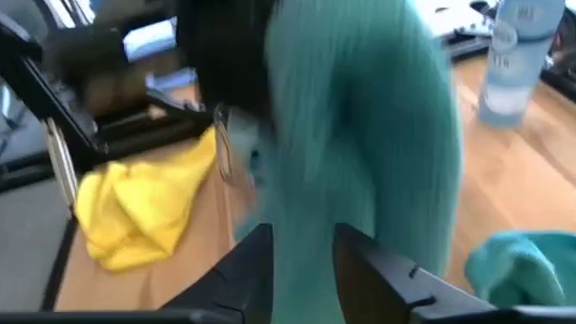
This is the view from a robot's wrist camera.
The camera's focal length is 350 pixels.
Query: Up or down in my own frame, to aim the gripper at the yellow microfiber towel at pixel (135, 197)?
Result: Down.
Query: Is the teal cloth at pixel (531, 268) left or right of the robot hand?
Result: Right.
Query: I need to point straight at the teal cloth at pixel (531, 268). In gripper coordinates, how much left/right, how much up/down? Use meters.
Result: Right 0.199 m / down 0.112 m.
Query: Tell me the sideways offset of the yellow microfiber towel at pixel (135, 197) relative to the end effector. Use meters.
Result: Left 0.204 m.
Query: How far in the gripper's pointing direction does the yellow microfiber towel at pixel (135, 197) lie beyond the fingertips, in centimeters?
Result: Around 35.5 cm.
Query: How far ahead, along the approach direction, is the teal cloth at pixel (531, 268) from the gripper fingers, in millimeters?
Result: Around 144 mm.
